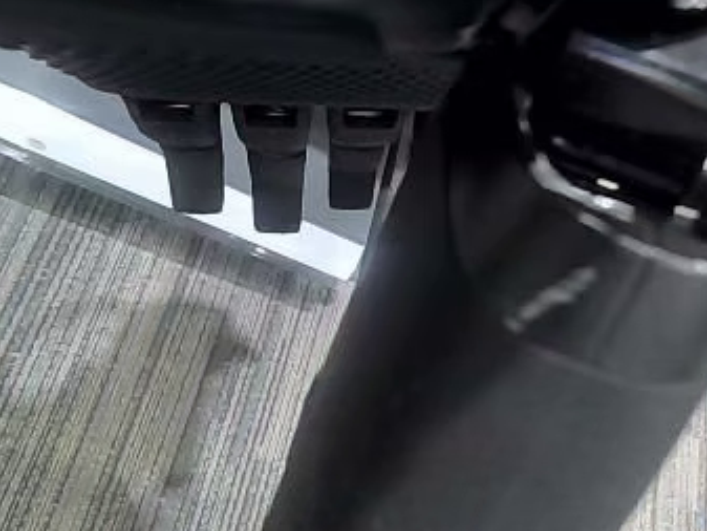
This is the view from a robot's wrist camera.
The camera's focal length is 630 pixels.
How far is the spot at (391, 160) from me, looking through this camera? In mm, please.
134
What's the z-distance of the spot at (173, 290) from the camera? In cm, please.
59.2
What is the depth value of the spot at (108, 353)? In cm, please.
55.8
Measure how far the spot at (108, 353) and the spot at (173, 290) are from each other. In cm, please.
7.8
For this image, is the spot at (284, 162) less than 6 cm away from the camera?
no
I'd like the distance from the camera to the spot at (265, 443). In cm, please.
61.6
